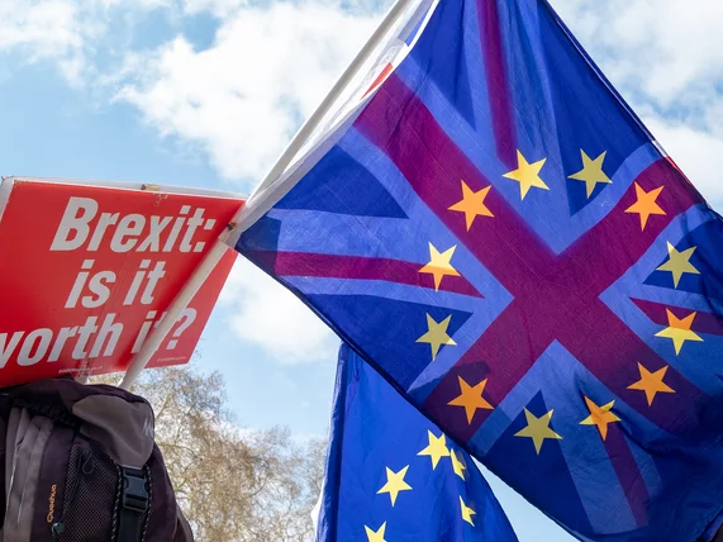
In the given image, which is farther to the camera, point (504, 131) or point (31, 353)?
point (504, 131)

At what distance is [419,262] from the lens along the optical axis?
3208 mm

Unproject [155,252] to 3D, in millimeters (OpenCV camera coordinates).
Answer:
(-666, -60, 2796)

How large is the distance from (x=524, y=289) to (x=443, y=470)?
1.43m

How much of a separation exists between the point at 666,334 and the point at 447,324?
951 mm

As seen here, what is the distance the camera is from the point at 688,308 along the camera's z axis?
11.4ft

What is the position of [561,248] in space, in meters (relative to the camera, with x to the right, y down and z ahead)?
(0.80, -0.09, 3.37)

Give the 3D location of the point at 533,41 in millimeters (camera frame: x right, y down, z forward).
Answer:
(702, -937, 3455)

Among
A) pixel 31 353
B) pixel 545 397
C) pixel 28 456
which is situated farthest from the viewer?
pixel 545 397

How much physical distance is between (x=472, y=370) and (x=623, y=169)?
107cm

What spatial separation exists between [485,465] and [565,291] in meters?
0.75

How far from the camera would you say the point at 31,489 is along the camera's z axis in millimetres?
2114

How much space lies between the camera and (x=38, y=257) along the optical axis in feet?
8.04

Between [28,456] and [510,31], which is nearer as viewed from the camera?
[28,456]

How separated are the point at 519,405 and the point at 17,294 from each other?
1.84 meters

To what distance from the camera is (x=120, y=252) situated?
269 cm

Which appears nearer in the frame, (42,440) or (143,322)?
(42,440)

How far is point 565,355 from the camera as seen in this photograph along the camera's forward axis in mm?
3350

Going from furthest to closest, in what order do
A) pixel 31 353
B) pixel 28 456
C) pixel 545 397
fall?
pixel 545 397 > pixel 31 353 > pixel 28 456

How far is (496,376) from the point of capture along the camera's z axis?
3.26m

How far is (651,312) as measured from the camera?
136 inches

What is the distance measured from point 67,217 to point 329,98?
1.04m

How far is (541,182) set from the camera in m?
3.39
